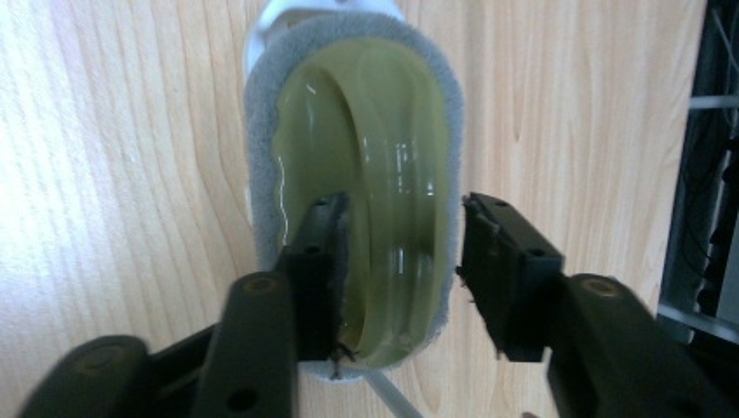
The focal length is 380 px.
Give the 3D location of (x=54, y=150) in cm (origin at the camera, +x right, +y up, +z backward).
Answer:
(-10.7, 2.0, -12.8)

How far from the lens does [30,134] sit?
124 mm

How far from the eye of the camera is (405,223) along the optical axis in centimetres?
9.6

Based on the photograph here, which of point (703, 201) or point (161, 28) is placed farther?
point (703, 201)

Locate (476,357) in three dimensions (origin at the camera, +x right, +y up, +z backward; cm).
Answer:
(7.1, -9.9, -25.0)

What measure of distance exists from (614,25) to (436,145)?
9.02 inches

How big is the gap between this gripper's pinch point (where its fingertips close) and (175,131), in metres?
0.095

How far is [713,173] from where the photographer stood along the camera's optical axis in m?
1.639

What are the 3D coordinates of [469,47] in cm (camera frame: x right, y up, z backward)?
(5.2, 8.3, -19.6)

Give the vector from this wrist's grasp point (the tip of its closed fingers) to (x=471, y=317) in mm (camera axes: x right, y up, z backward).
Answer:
(56, -63, -127)

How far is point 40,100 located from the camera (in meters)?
0.123

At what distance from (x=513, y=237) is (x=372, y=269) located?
36 mm

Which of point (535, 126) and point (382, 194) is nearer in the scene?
point (382, 194)

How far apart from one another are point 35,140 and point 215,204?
6.0 cm

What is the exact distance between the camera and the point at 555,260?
74mm

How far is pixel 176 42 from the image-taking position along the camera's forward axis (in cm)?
13.7

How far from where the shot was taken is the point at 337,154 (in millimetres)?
101

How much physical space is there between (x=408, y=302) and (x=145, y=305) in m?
0.111

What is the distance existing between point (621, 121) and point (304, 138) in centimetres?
25.8

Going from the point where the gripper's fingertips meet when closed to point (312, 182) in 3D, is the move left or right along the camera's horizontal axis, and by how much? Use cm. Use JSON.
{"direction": "left", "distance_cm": 2.5}

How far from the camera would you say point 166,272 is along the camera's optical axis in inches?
5.96

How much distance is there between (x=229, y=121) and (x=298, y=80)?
62mm

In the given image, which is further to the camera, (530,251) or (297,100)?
(297,100)

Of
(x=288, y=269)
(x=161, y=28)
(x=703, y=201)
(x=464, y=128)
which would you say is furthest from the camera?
(x=703, y=201)

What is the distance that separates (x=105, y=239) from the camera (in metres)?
0.139

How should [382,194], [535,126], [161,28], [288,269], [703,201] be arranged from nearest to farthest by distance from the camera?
1. [288,269]
2. [382,194]
3. [161,28]
4. [535,126]
5. [703,201]

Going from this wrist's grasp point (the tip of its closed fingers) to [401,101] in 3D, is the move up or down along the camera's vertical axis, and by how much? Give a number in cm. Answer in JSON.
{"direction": "up", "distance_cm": 3.3}
